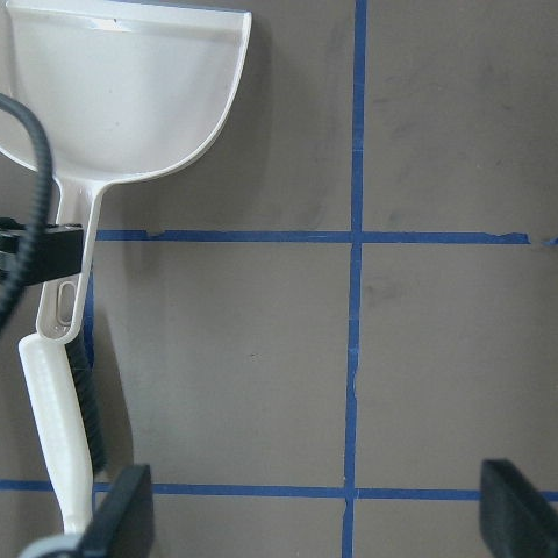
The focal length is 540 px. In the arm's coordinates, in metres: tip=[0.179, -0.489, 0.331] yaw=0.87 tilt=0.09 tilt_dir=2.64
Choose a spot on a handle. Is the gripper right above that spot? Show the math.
Handle: at (52, 394)
Going straight down, the gripper lands at: (296, 337)
Gap right in the image ≈ -0.202 m
Gap up in the image ≈ -0.036 m
Image right, in the arm's axes = (cos(yaw), sin(yaw)) = (cos(0.87), sin(0.87)) = (0.645, 0.764)
Image up, in the arm's axes = (-sin(yaw), cos(yaw)) = (-0.764, 0.645)
Move = gap right × image right + gap up × image up = -0.202 × (0.645, 0.764) + (-0.036) × (-0.764, 0.645) = (-0.103, -0.178) m
New position = tip + move = (0.179, -0.489) + (-0.103, -0.178) = (0.076, -0.667) m
Length of the move = √((-0.103)² + (-0.178)²) = 0.206 m
Lined up (within 0.02 m)? 0.206 ≥ 0.02, so no
